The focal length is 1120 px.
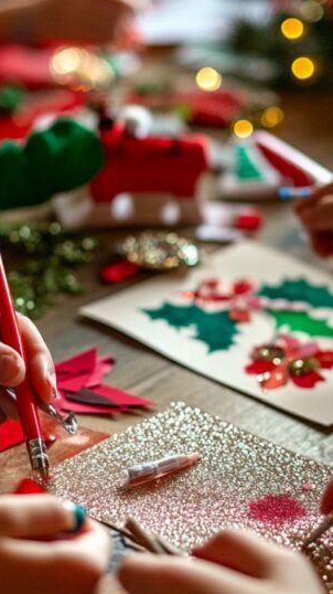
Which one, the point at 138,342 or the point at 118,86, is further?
the point at 118,86

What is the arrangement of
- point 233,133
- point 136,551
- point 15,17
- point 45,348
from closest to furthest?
point 136,551 < point 45,348 < point 233,133 < point 15,17

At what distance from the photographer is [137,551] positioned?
0.66 metres

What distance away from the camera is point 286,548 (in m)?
0.67

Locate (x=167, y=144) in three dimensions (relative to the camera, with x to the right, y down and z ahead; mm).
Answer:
(1, -152, 1122)

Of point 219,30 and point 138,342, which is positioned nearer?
point 138,342

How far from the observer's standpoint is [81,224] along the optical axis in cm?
113

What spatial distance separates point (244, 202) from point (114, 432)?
465 millimetres

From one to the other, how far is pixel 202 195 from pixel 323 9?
0.47m

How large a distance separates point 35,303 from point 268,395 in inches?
9.8

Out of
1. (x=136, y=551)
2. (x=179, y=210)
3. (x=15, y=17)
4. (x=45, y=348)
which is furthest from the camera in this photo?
(x=15, y=17)

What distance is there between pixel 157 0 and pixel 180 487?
1269 mm

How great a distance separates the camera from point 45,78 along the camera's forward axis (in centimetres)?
148

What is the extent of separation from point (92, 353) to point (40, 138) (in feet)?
0.92

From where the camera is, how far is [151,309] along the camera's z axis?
978 millimetres

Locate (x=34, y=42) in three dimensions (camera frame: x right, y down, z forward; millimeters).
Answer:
(-187, -361, 1615)

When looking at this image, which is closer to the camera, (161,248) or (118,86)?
(161,248)

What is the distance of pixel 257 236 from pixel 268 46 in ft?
1.66

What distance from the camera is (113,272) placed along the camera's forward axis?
105cm

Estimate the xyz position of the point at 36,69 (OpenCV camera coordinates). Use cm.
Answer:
(-17, -31, 153)

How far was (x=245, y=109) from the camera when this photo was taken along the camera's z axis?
4.57 ft

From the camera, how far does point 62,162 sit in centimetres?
110

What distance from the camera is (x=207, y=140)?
1.30 metres
